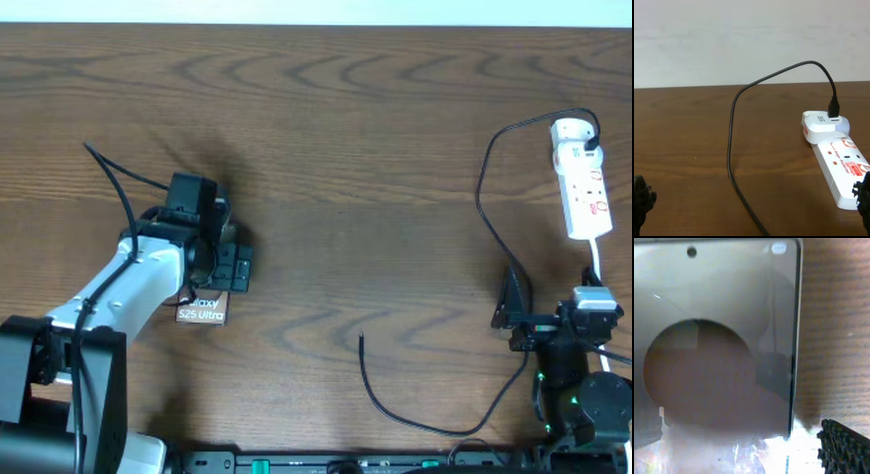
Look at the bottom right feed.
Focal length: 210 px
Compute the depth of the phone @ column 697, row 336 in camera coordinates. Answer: 3.2 inches.
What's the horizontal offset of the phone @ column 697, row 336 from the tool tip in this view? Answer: 0.3 inches to the left.
